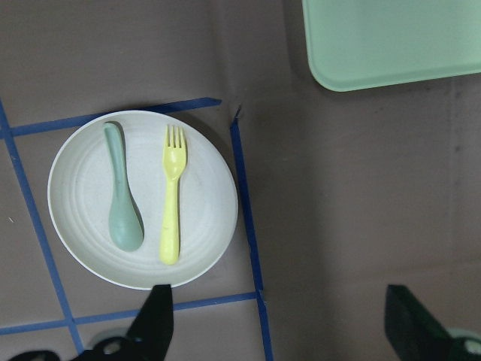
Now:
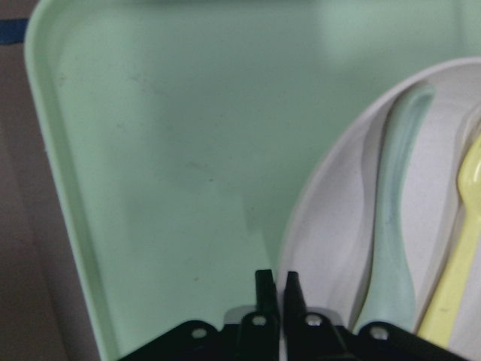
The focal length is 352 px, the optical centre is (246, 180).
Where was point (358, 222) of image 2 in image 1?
out of view
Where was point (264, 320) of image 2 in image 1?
on the gripper
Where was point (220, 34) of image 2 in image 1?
out of view
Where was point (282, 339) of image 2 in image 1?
out of view
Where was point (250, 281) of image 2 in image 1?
out of view
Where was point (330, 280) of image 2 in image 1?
out of view
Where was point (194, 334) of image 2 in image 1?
on the gripper
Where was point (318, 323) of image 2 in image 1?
on the gripper
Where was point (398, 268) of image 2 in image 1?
out of view
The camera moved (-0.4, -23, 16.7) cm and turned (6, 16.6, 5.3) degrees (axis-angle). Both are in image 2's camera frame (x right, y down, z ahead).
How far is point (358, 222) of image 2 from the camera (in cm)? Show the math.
Same point in image 1: out of view, so can't triangulate
Estimated depth ≈ 17.9 cm
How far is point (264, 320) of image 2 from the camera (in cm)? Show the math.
Same point in image 1: it moves with the camera, so can't triangulate
Estimated depth ≈ 10.9 cm
